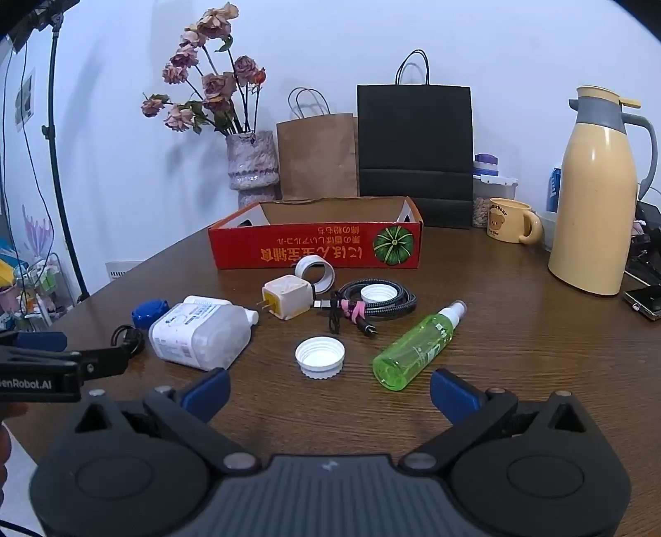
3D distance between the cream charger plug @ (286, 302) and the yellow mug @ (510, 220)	47 cm
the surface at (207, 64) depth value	66 cm
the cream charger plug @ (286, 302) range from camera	32 cm
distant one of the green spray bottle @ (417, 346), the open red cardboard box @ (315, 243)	the open red cardboard box
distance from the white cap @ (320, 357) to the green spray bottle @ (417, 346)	8 cm
